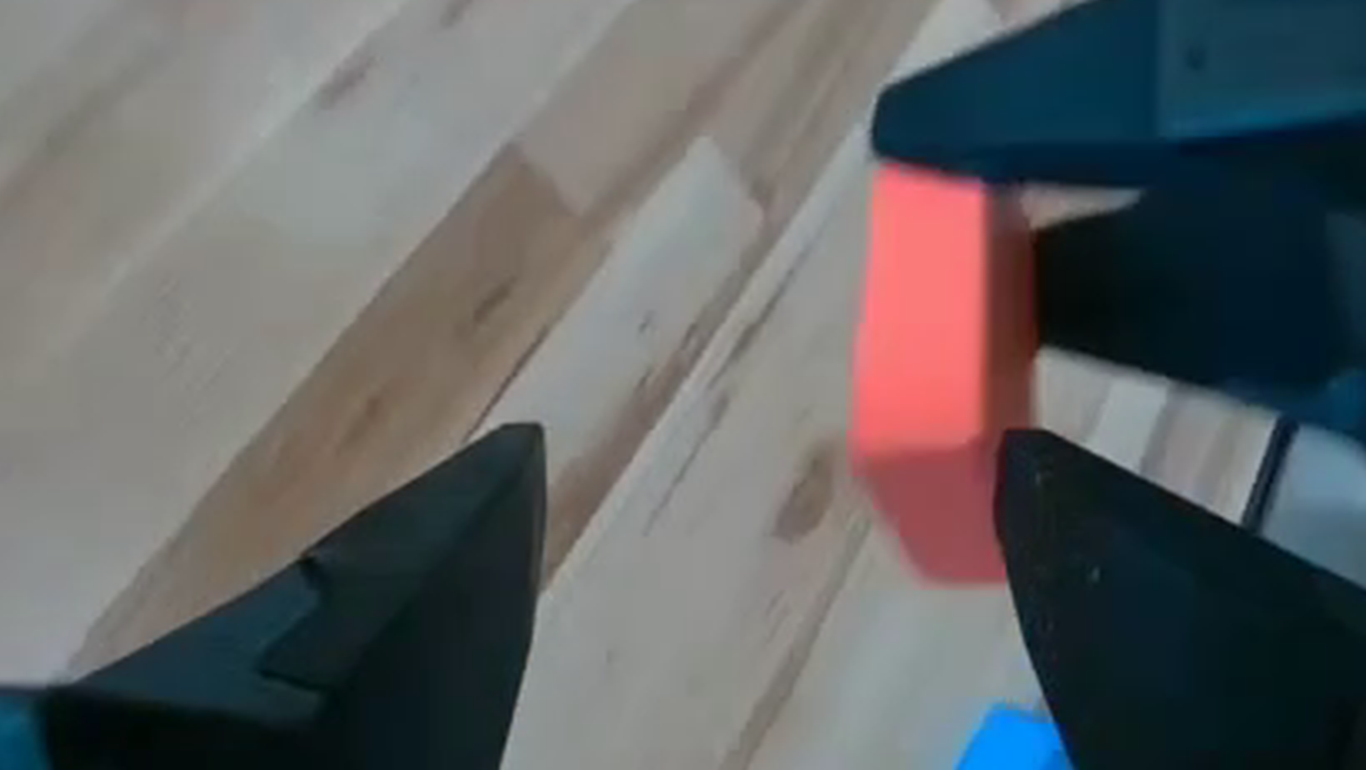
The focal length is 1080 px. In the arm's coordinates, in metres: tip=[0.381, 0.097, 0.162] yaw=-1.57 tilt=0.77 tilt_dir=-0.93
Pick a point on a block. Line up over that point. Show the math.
Block: pixel (927, 418)
Going straight down, the gripper lands at: (273, 425)
Offset right in the picture ≈ 0.014 m
Offset up in the picture ≈ 0.006 m
Picture right, in the arm's axes = (cos(yaw), sin(yaw)) = (cos(-1.57), sin(-1.57)) = (0.001, -1.000)
Picture up, in the arm's axes = (-sin(yaw), cos(yaw)) = (1.000, 0.001)
Move = offset right × picture right + offset up × picture up = 0.014 × (0.001, -1.000) + 0.006 × (1.000, 0.001) = (0.006, -0.014) m
Target = tip + move = (0.381, 0.097) + (0.006, -0.014) = (0.387, 0.083) m
Length of the move = √(0.006² + (-0.014)²) = 0.015 m
Lined up to begin with (within 0.02 m)? 0.015 < 0.02, so yes
